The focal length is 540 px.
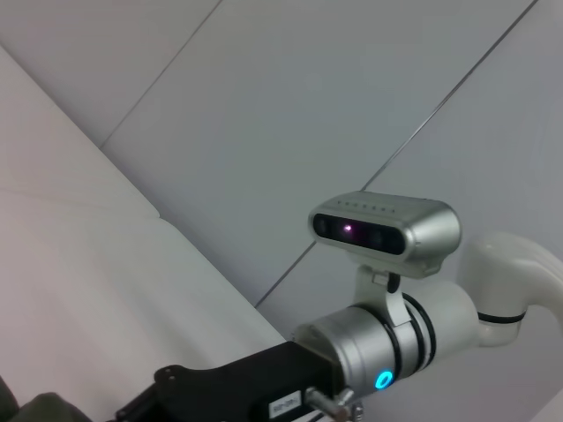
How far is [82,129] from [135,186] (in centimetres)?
14.8

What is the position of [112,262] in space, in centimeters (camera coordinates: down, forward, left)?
(5.5, 57.4, 18.0)

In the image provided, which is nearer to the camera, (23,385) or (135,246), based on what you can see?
(23,385)

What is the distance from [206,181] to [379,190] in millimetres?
282

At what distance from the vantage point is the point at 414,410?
79.3 cm

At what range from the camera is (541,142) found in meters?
0.779

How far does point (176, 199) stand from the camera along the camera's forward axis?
902 mm

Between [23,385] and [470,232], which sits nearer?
[23,385]

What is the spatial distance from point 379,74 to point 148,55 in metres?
0.394

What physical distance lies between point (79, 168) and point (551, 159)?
0.664 m

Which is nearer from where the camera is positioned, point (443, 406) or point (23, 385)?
point (23, 385)

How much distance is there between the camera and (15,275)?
0.421m

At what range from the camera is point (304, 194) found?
2.794 ft

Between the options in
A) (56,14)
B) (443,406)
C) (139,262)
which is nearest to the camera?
(139,262)

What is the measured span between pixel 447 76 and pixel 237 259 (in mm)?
429

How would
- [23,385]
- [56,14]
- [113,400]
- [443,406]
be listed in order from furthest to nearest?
[56,14]
[443,406]
[113,400]
[23,385]

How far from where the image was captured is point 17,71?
93.0 cm

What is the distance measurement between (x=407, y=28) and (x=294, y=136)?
23.4 centimetres

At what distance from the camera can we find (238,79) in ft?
2.908

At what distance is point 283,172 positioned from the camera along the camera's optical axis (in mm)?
861

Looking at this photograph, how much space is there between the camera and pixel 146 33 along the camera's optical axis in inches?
36.57

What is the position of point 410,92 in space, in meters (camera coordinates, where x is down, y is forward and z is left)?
(-0.180, 0.822, -0.196)

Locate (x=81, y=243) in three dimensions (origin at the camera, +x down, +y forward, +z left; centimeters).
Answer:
(3.3, 55.8, 20.7)
